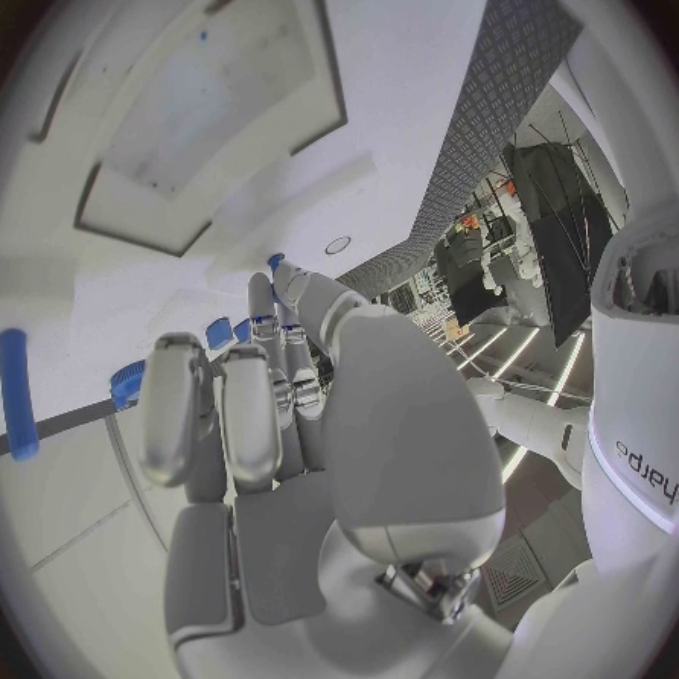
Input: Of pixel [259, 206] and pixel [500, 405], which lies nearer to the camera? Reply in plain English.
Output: Should be pixel [259, 206].
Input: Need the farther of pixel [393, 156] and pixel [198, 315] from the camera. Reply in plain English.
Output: Pixel [198, 315] sits farther back.
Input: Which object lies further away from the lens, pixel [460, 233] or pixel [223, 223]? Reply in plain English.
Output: Pixel [460, 233], I'd say.
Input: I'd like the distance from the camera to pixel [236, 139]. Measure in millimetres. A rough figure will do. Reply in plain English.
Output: Its depth is about 44 mm.
